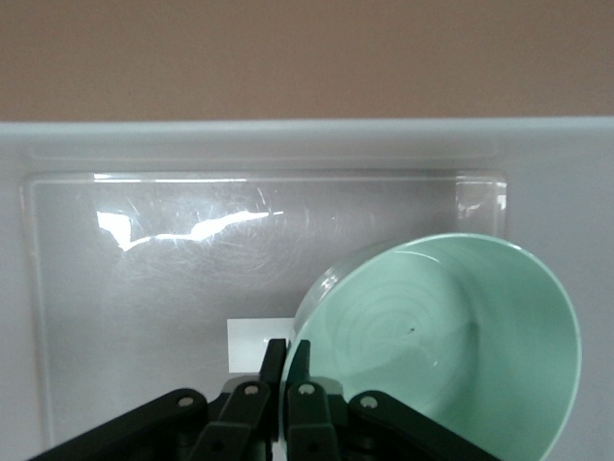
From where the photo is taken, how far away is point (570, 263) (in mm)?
237

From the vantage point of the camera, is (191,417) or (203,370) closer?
(191,417)

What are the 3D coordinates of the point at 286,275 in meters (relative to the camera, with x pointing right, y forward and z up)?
(-0.013, 0.235, -0.028)

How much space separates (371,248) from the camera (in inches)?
6.71

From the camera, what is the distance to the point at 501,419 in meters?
0.162

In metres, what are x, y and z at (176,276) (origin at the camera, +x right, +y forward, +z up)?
(-0.082, 0.234, -0.028)

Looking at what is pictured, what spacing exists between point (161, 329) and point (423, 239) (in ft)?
0.591

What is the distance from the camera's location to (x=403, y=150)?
0.633 feet

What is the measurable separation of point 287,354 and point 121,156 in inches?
5.35

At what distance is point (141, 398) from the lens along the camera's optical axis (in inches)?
9.51

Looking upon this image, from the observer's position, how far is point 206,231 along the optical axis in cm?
23.2

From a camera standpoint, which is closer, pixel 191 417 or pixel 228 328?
pixel 191 417

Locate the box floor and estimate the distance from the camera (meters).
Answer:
[174, 289], 0.235 meters

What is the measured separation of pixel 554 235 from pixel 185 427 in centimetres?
23.8

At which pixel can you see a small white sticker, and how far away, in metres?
[252,343], 0.239 metres

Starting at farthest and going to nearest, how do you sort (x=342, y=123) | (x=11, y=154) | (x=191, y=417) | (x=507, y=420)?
1. (x=11, y=154)
2. (x=507, y=420)
3. (x=342, y=123)
4. (x=191, y=417)

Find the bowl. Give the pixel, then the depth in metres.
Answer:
[454,337], 0.185 metres

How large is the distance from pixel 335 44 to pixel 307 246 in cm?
12.3

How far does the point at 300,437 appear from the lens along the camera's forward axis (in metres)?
0.089

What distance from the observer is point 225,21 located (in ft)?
0.732
